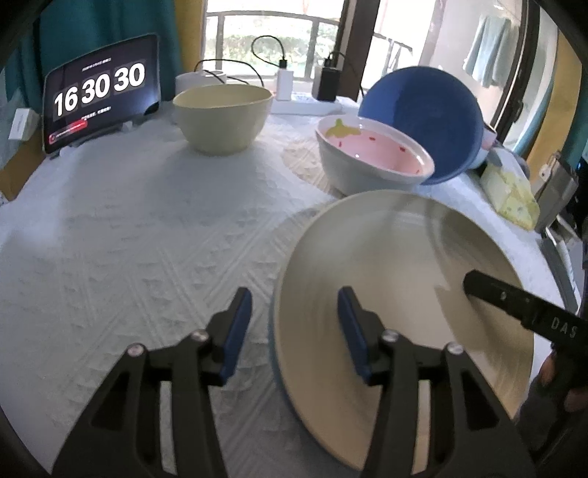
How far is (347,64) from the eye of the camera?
1.354 ft

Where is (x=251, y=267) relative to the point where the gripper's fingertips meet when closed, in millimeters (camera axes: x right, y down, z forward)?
(-27, -14, 20)

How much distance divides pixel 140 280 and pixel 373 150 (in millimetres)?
260

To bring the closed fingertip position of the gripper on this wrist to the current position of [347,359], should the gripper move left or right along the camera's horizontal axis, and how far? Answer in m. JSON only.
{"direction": "right", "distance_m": 0.029}

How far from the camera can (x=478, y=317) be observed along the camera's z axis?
120 millimetres

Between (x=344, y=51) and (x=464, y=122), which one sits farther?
(x=344, y=51)

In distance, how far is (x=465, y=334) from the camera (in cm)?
11.4

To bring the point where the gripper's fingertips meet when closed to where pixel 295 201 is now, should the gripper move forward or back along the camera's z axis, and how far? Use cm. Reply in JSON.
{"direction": "forward", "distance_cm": 6.8}

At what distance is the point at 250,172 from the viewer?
0.722 feet

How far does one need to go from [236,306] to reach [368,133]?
0.232 meters

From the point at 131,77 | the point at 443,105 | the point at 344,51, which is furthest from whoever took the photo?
the point at 344,51

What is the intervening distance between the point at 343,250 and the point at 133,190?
203mm

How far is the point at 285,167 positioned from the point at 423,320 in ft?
0.635

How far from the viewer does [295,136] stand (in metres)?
0.287

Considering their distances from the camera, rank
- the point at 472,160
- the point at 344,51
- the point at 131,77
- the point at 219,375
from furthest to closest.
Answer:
1. the point at 344,51
2. the point at 131,77
3. the point at 472,160
4. the point at 219,375

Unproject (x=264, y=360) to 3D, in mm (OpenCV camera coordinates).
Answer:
(-15, 69, 112)

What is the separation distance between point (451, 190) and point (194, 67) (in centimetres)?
48.2

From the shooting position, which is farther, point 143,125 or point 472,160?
point 143,125

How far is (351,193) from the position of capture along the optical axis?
19.0cm

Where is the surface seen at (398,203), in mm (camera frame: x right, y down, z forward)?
(83, -26, 161)

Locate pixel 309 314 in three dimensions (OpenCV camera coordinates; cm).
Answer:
(0.9, 4.1, 11.4)

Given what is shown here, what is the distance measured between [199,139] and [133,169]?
87 mm

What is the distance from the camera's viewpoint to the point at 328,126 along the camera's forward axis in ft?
0.693

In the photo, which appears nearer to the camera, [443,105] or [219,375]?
[219,375]

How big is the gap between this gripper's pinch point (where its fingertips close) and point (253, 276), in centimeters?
3.1

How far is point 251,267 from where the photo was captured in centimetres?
15.1

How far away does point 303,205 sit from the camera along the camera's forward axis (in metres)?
0.197
